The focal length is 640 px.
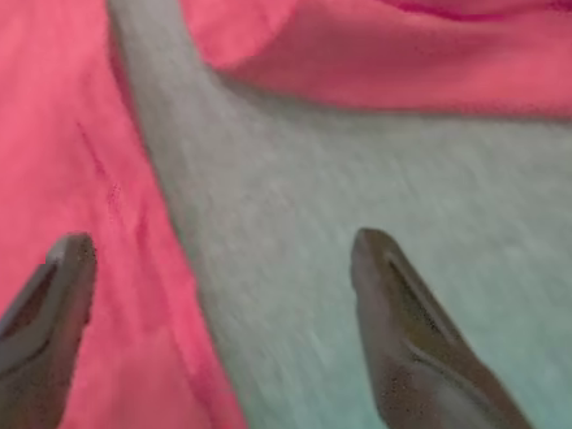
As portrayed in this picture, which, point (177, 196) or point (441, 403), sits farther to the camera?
point (177, 196)

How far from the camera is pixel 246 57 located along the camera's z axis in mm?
140

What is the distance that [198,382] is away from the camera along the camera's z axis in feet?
0.38

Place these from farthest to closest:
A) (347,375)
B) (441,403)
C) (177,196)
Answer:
(177,196) → (347,375) → (441,403)

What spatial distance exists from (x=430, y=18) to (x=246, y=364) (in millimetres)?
85

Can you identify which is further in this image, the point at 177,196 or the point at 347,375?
the point at 177,196

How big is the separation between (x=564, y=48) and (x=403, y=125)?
4.0 cm

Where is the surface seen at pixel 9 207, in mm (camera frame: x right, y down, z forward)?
(-63, -2, 139)

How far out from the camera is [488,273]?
0.13 metres

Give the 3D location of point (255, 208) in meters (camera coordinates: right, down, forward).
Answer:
(-0.007, -0.001, 0.139)

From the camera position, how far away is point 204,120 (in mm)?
153

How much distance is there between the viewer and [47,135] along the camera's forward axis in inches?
5.77

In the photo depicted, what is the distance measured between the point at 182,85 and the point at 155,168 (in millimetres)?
26

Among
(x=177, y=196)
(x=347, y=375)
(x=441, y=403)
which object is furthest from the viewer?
(x=177, y=196)

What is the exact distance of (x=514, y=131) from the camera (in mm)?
146

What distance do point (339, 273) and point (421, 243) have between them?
0.058ft

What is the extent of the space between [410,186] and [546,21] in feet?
0.18

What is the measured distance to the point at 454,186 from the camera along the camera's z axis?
0.14 meters

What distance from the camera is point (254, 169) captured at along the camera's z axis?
0.14 metres

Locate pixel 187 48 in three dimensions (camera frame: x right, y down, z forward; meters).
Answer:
(-0.026, -0.044, 0.167)

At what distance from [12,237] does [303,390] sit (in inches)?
2.79

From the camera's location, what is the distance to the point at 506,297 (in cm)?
12.7
